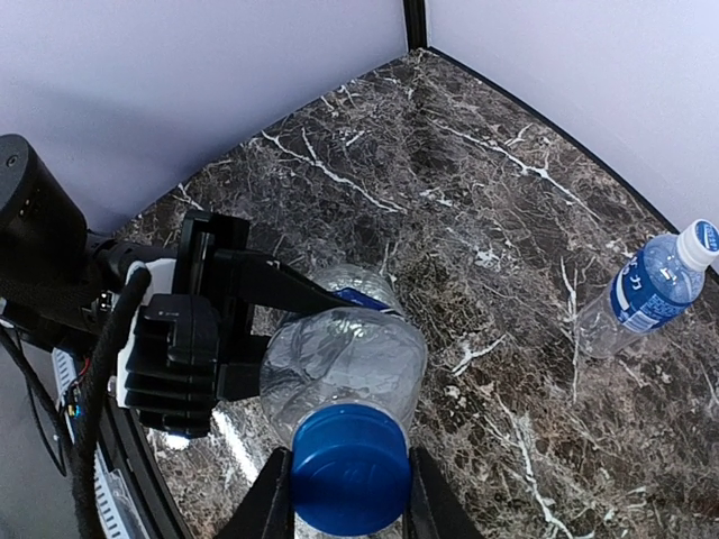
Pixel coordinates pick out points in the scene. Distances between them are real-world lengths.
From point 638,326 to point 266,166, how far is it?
0.512 m

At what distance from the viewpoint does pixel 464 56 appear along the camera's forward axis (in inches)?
24.10

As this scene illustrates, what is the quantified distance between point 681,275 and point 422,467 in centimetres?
26.1

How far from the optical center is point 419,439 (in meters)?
0.352

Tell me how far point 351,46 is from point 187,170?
0.369 m

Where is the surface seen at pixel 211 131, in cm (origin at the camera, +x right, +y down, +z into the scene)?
(-23.0, -23.2, 59.0)

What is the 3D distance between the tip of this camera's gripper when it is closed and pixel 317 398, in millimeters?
50

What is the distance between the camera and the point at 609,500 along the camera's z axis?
0.921 feet

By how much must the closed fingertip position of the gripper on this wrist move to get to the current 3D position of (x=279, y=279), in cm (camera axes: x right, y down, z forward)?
(-3.2, -4.8, 7.8)

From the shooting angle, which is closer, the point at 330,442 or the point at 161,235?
the point at 330,442

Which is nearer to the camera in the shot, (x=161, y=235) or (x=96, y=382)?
(x=96, y=382)

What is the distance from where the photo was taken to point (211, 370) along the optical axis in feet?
0.309

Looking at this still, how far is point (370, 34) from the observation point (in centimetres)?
62.4

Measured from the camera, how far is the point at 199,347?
0.093 m

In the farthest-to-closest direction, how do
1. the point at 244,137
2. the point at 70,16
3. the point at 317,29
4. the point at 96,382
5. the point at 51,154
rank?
the point at 244,137, the point at 317,29, the point at 51,154, the point at 70,16, the point at 96,382

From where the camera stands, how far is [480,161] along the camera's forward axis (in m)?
0.493

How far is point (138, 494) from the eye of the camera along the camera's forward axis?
1.184 ft

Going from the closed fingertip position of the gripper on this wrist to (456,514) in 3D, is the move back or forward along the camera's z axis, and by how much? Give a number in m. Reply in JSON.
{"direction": "back", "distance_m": 0.032}

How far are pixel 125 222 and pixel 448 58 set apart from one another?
0.653m

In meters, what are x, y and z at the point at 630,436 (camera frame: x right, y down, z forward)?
(0.298, 0.175, 0.305)

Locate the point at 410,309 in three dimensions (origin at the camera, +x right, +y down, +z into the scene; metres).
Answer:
(0.068, 0.042, 0.416)

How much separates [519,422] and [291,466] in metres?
0.333

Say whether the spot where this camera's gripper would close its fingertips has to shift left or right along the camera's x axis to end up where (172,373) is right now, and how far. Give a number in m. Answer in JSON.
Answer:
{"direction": "left", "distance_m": 0.046}

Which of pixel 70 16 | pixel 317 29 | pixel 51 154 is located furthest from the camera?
pixel 317 29

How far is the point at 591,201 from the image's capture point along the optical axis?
0.436m

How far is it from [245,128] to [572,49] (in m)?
0.537

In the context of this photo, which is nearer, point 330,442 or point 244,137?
point 330,442
